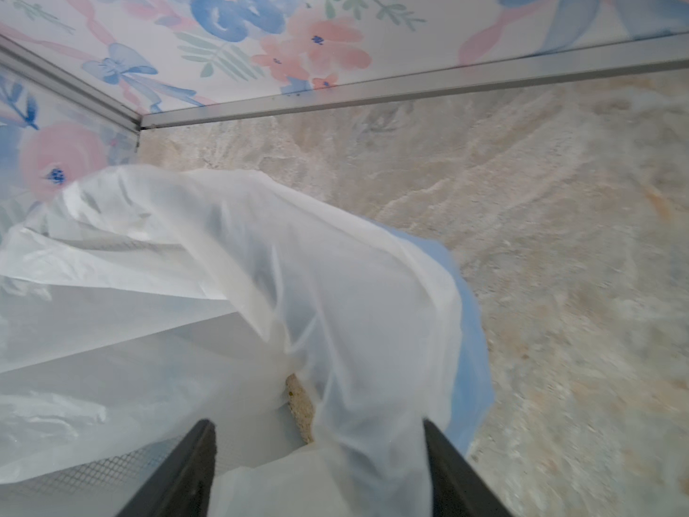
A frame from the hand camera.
**If I'm looking through this camera, how far away is point column 29, row 49 (mm)? Reply in plain English.**
The z-distance from the camera to point column 29, row 49 is 434 millimetres.

**Check whether the distance from the camera to point column 509, row 274 exceeds 700 millimetres. Answer yes or no.**
No.

**I'm trying to figure out how much farther back point column 38, row 154 is than point column 474, row 20. Any idea (mm)? Reply in plain English.**
Measured from the camera, point column 38, row 154 sits behind point column 474, row 20 by 184 millimetres.

**How far does the camera sit from point column 595, row 310 (mm)? Reply in plain English.**
From where the picture was taken, point column 595, row 310 is about 272 millimetres away.

**So how far away from us is point column 85, row 117 in this picture (mm)? Reply in plain English.**
The camera sees point column 85, row 117 at a depth of 539 millimetres.

